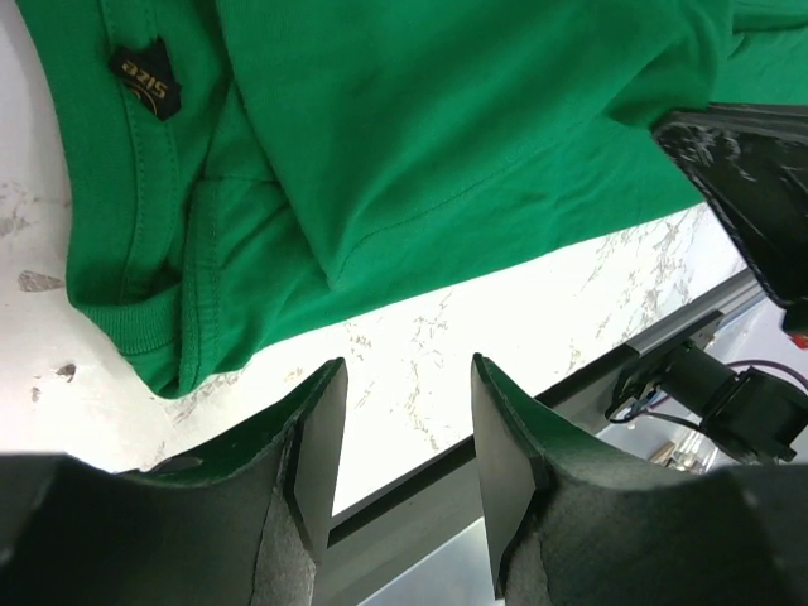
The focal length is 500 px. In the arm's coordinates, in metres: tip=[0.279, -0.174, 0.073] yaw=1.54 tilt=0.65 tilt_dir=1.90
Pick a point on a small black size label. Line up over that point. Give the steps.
Small black size label: at (144, 72)
Where the gripper would land: (317, 277)
Error right in the picture ≈ -0.037 m
Error up in the picture ≈ 0.077 m
Picture right, in the arm's axes = (cos(yaw), sin(yaw)) = (cos(1.54), sin(1.54)) = (0.031, 1.000)
Picture up, in the arm's axes = (-sin(yaw), cos(yaw)) = (-1.000, 0.031)
Move = error right × picture right + error up × picture up = -0.037 × (0.031, 1.000) + 0.077 × (-1.000, 0.031) = (-0.078, -0.035) m
New position = tip + move = (0.279, -0.174) + (-0.078, -0.035) = (0.201, -0.209) m
Distance to move = √((-0.078)² + (-0.035)²) = 0.085 m
Lined up to begin with (within 0.02 m)? 0.085 ≥ 0.02, so no
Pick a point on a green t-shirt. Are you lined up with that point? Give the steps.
Green t-shirt: at (362, 154)
Where the gripper would land: (317, 277)
Error right in the picture ≈ 0.016 m
Error up in the picture ≈ 0.048 m
Picture right, in the arm's axes = (cos(yaw), sin(yaw)) = (cos(1.54), sin(1.54)) = (0.031, 1.000)
Picture up, in the arm's axes = (-sin(yaw), cos(yaw)) = (-1.000, 0.031)
Move = error right × picture right + error up × picture up = 0.016 × (0.031, 1.000) + 0.048 × (-1.000, 0.031) = (-0.048, 0.017) m
New position = tip + move = (0.279, -0.174) + (-0.048, 0.017) = (0.231, -0.157) m
Distance to move = √((-0.048)² + 0.017²) = 0.051 m
Lined up (within 0.02 m)? 0.051 ≥ 0.02, so no
